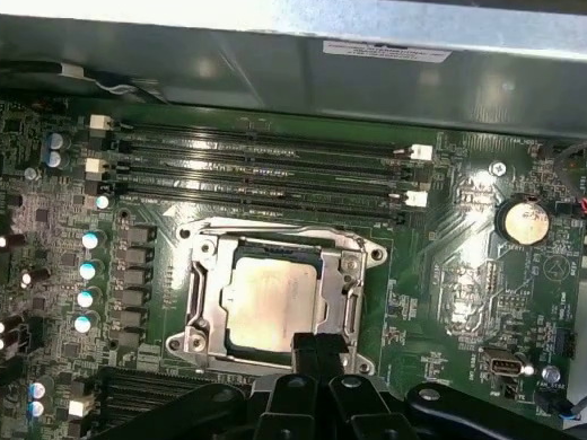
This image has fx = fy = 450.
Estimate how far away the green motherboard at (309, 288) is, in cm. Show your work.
True span ~ 28.3 cm
Edges: (10, 270), (575, 305)
Span in pixels = sqrt((575 - 10)**2 + (305 - 270)**2) = 566 px
Depth = focal length * true span / span in pixels = 450 * 28.3 / 566 = 22.5 cm
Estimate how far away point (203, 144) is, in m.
0.222
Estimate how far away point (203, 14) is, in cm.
7.0
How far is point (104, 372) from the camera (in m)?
0.225
